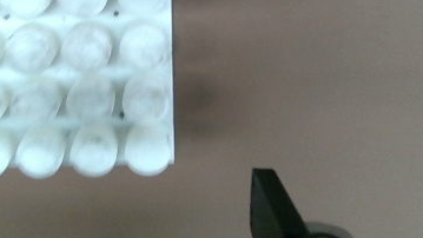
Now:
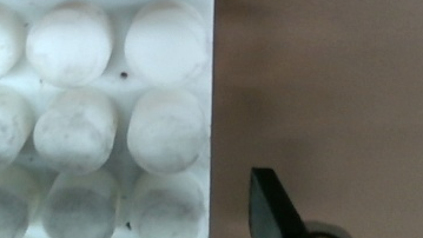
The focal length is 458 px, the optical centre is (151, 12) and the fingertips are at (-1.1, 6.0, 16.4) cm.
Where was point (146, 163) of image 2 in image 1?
[131, 63]
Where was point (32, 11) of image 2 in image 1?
out of view
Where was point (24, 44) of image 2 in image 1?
out of view
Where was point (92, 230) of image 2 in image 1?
[99, 108]
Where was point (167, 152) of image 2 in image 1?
[144, 55]
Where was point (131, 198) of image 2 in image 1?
[122, 94]
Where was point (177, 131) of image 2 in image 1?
[150, 42]
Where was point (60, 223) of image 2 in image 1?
[79, 103]
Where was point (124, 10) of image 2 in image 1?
out of view
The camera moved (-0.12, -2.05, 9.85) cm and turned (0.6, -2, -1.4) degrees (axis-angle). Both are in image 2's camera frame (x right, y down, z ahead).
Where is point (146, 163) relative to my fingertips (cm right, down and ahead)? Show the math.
Match in image 1: (131, 63)
Lens distortion: small
Corrected for the turn = (131, 63) rotated by (-0.6, 2, 1.4) degrees = (146, 68)
Parallax in y = 68 - 163 = -95 px
Pixels from centre = 68 - 12 = 56 px
Depth = (focal length * move down - pixels from centre * move ahead) / parallax = (458 * (-2.05) - 56 * 9.85) / (-95) = (-938.9 - 551.6) / (-95) = -1490.5 / (-95) = 15.7 cm
Right of the camera = (x - centre x) * depth / focal length = (146 - 151) * 15.7 / 458 = -0.2 cm
Down from the camera = (y - centre y) * depth / focal length = (163 - 12) * 15.7 / 458 = 5.2 cm
Offset = (right, down, depth) - fingertips = (-0.2, 5.2, 15.7) - (-1.1, 6.0, 16.4) = (0.9, -0.8, -0.7) cm
Between the fingers? yes
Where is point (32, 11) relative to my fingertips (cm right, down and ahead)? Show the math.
Match in image 1: out of view, so can't triangulate
Depth ≈ 15.8 cm
Right of the camera = (x - centre x) * depth / focal length = (32 - 151) * 15.8 / 458 = -4.1 cm
Down from the camera = (y - centre y) * depth / focal length = (11 - 12) * 15.8 / 458 = 0.0 cm
Offset = (right, down, depth) - fingertips = (-4.1, 0.0, 15.8) - (-1.1, 6.0, 16.4) = (-3.0, -6.0, -0.6) cm
Between the fingers? no
